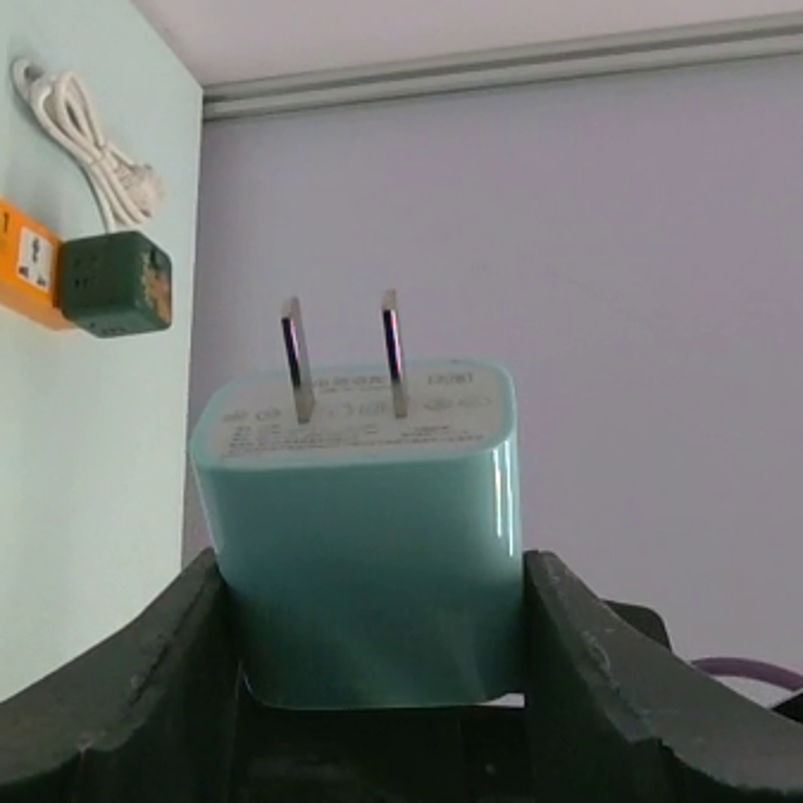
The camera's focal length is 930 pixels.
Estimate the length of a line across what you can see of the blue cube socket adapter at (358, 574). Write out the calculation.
Real span ≈ 4.8 cm
Opposite edges: (351, 367), (364, 705)
Span in the image = √((364 − 351)² + (705 − 367)²) = 338 px
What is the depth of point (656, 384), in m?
0.822
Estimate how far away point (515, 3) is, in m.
0.799
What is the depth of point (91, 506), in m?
0.708
